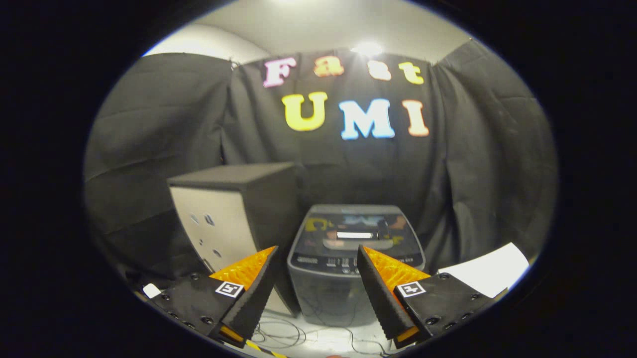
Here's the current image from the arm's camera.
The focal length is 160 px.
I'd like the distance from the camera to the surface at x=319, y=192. About 1130 millimeters.
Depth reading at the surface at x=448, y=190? About 941 millimeters.
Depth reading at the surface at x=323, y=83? About 977 millimeters.
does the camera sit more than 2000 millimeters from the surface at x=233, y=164 No.
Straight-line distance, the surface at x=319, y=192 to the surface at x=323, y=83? About 930 millimeters.
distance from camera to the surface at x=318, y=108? About 1026 millimeters.
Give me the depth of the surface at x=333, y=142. About 1065 millimeters.
